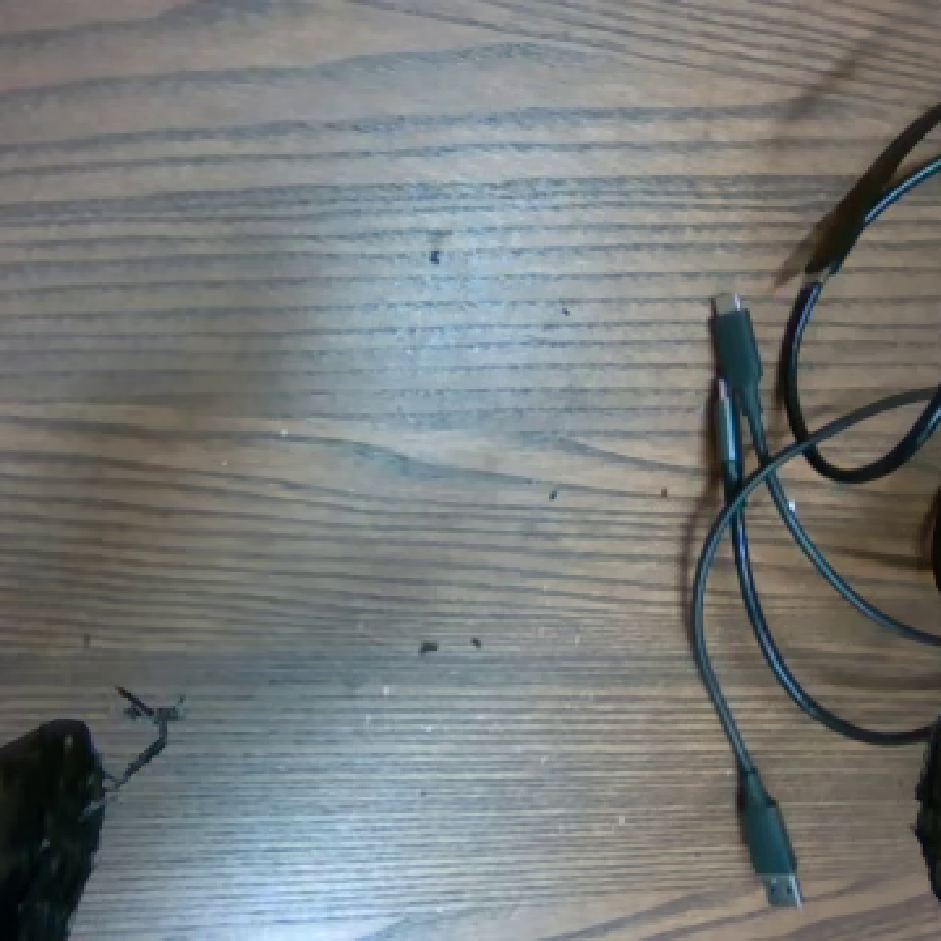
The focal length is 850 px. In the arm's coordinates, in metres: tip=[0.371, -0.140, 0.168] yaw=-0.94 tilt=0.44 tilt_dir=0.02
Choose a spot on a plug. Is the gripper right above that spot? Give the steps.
Plug: at (767, 840)
Where the gripper would land: (371, 526)
Offset right in the image: about 0.140 m
Offset up in the image: about -0.120 m
Image right, in the arm's axes = (cos(yaw), sin(yaw)) = (cos(-0.94), sin(-0.94)) = (0.590, -0.808)
Image up, in the arm's axes = (-sin(yaw), cos(yaw)) = (0.808, 0.590)
Move = offset right * image right + offset up * image up = 0.140 * (0.590, -0.808) + (-0.120) * (0.808, 0.590) = (-0.014, -0.184) m
New position = tip + move = (0.371, -0.140) + (-0.014, -0.184) = (0.357, -0.324) m
Distance to move = sqrt((-0.014)^2 + (-0.184)^2) = 0.185 m
Lined up (within 0.02 m)? 0.185 >= 0.02, so no
